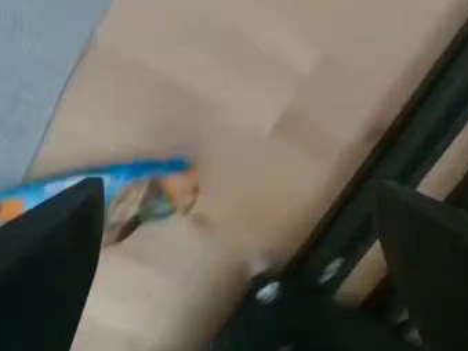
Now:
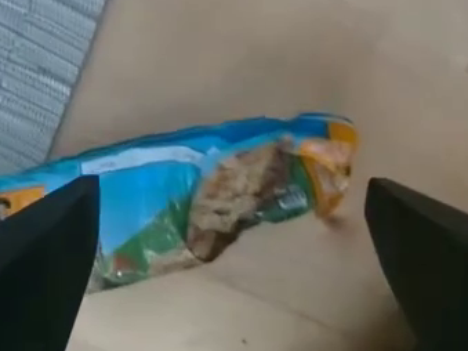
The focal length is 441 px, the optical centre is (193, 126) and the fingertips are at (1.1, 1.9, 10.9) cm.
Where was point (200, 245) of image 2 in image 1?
[113, 232]
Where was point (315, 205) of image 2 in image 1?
[176, 209]
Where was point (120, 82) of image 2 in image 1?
[69, 138]
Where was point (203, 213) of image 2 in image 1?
[114, 213]
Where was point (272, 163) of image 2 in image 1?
[151, 186]
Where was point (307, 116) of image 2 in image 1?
[174, 159]
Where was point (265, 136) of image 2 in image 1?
[148, 170]
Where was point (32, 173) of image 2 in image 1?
[14, 191]
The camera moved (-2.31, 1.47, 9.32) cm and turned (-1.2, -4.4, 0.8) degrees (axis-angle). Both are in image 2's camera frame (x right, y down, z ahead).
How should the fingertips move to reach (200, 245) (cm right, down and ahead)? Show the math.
In image 1: (113, 232)
Lens distortion: small
Without the rotation = (113, 232) rotated by (1.2, 4.4, -0.8) degrees = (149, 222)
Disparity in x = 149 - 200 = -51 px
Pixels from centre = 149 - 193 = -44 px
Depth = (focal length * move right - pixels from centre * move ahead) / disparity = (441 * (-2.31) - (-44) * 9.32) / (-51) = (-1018.71 - (-410.08)) / (-51) = -608.63 / (-51) = 11.9 cm
Right of the camera = (x - centre x) * depth / focal length = (200 - 193) * 11.9 / 441 = 0.2 cm
Down from the camera = (y - centre y) * depth / focal length = (245 - 126) * 11.9 / 441 = 3.2 cm
From the fingertips = (right, down, depth) - fingertips = (0.2, 3.2, 11.9) - (1.1, 1.9, 10.9) = (-0.9, 1.3, 1.0) cm
Would the fingertips close on that exact spot? maybe
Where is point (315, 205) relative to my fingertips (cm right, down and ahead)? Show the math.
In image 1: (176, 209)
Lens distortion: small
Without the rotation = (176, 209) rotated by (1.2, 4.4, -0.8) degrees = (211, 199)
Disparity in x = 211 - 315 = -104 px
Pixels from centre = 211 - 193 = 18 px
Depth = (focal length * move right - pixels from centre * move ahead) / disparity = (441 * (-2.31) - 18 * 9.32) / (-104) = (-1018.71 - 167.76) / (-104) = -1186.47 / (-104) = 11.4 cm
Right of the camera = (x - centre x) * depth / focal length = (315 - 193) * 11.4 / 441 = 3.2 cm
Down from the camera = (y - centre y) * depth / focal length = (205 - 126) * 11.4 / 441 = 2.0 cm
From the fingertips = (right, down, depth) - fingertips = (3.2, 2.0, 11.4) - (1.1, 1.9, 10.9) = (2.1, 0.1, 0.5) cm
Would the fingertips close on that exact spot? maybe
